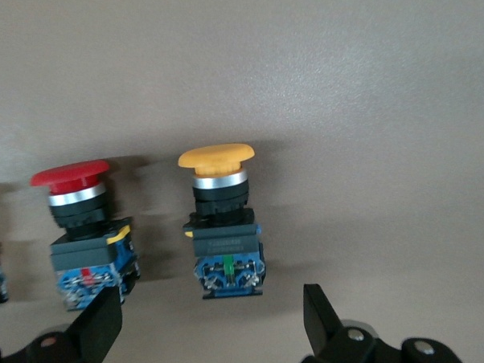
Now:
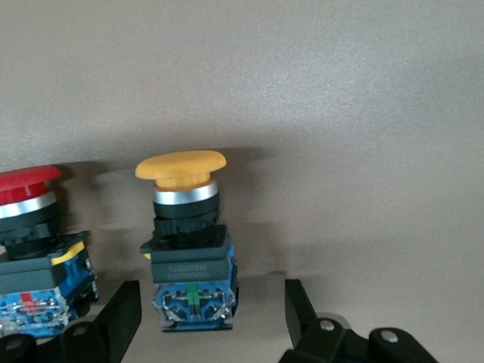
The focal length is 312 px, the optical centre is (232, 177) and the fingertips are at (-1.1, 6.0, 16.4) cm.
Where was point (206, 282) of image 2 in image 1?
[240, 254]
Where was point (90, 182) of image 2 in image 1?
[133, 174]
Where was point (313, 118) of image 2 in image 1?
[326, 114]
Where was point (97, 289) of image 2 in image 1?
[139, 268]
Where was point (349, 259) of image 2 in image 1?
[358, 235]
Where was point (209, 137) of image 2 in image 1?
[236, 133]
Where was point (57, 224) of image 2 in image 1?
[108, 210]
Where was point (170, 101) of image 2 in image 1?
[202, 102]
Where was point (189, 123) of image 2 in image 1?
[218, 120]
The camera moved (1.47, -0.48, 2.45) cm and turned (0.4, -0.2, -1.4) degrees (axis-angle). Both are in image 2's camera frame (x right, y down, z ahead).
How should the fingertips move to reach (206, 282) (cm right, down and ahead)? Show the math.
Same point in image 1: (240, 254)
Lens distortion: small
Corrected for the turn = (240, 254) rotated by (-0.4, 0.2, 1.4) degrees = (239, 257)
Shift in x = 239 − 206 = 33 px
Pixels from centre = 239 − 232 = 7 px
Depth = (focal length × move right − pixels from centre × move ahead) / shift = (312 × 1.47 − 7 × 2.45) / 33 = (458.64 − 17.15) / 33 = 441.49 / 33 = 13.4 cm
Right of the camera = (x − centre x) × depth / focal length = (206 − 232) × 13.4 / 312 = -1.1 cm
Down from the camera = (y − centre y) × depth / focal length = (282 − 177) × 13.4 / 312 = 4.5 cm
From the fingertips = (right, down, depth) − fingertips = (-1.1, 4.5, 13.4) − (-1.1, 6.0, 16.4) = (0.0, -1.5, -3.0) cm
If I closed now, would that point be between the fingertips? maybe
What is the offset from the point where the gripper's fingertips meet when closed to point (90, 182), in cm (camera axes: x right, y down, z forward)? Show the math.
Same point in image 1: (133, 174)
Lens distortion: small
Corrected for the turn = (133, 174) rotated by (-0.4, 0.2, 1.4) degrees = (134, 174)
Shift in x = 134 − 90 = 44 px
Pixels from centre = 134 − 232 = -98 px
Depth = (focal length × move right − pixels from centre × move ahead) / shift = (312 × 1.47 − (-98) × 2.45) / 44 = (458.64 − (-240.1)) / 44 = 698.74 / 44 = 15.9 cm
Right of the camera = (x − centre x) × depth / focal length = (90 − 232) × 15.9 / 312 = -7.2 cm
Down from the camera = (y − centre y) × depth / focal length = (182 − 177) × 15.9 / 312 = 0.3 cm
From the fingertips = (right, down, depth) − fingertips = (-7.2, 0.3, 15.9) − (-1.1, 6.0, 16.4) = (-6.1, -5.7, -0.5) cm
If I closed now, would that point be between the fingertips? no
